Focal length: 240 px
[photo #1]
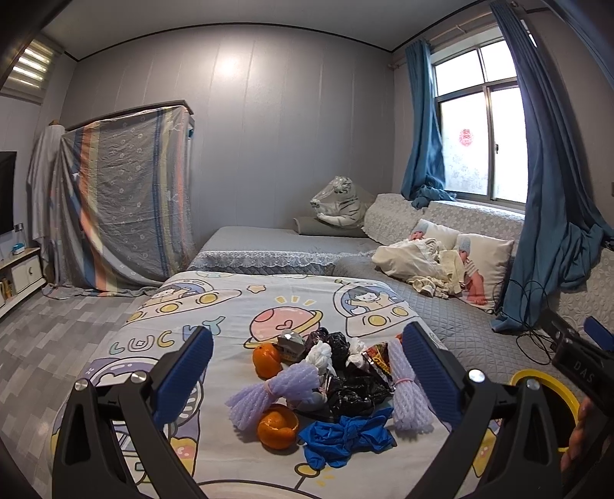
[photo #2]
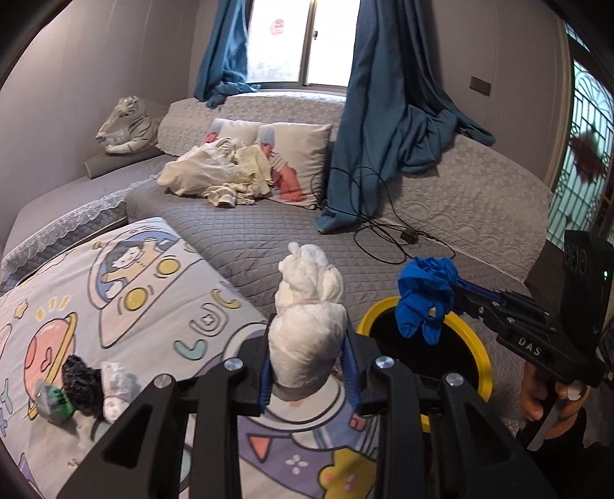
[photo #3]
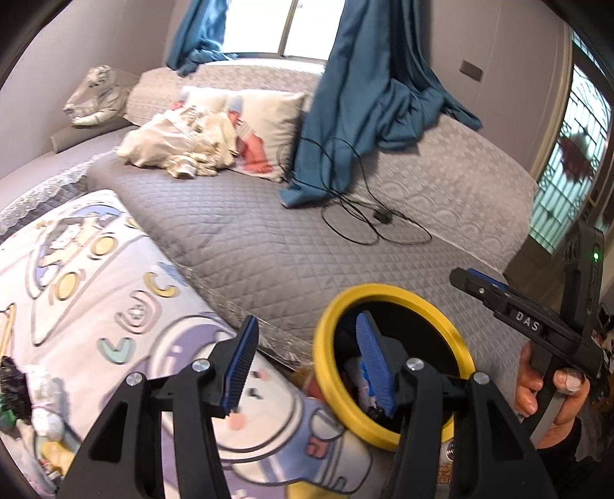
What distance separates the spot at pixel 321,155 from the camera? 83.0cm.
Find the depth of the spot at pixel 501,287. 15.1cm.
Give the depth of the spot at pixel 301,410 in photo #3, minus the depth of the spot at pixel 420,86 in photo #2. -64.0cm.
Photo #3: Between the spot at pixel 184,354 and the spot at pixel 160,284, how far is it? 10.8cm.
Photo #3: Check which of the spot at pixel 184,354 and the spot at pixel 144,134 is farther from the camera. The spot at pixel 144,134.
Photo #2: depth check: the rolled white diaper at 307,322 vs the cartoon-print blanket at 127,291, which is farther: The cartoon-print blanket.
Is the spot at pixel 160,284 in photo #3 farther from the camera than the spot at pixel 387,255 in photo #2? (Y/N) N.
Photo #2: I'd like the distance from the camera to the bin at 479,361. 32.2cm.
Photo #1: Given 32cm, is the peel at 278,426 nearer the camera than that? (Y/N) Y.
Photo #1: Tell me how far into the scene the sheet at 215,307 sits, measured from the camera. 53.3cm.
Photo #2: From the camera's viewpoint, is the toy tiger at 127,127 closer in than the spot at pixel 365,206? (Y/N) N.
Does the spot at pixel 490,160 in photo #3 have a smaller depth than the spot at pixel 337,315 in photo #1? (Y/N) N.
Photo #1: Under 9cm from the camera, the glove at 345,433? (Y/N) N.
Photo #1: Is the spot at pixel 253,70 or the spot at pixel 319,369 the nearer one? The spot at pixel 319,369.
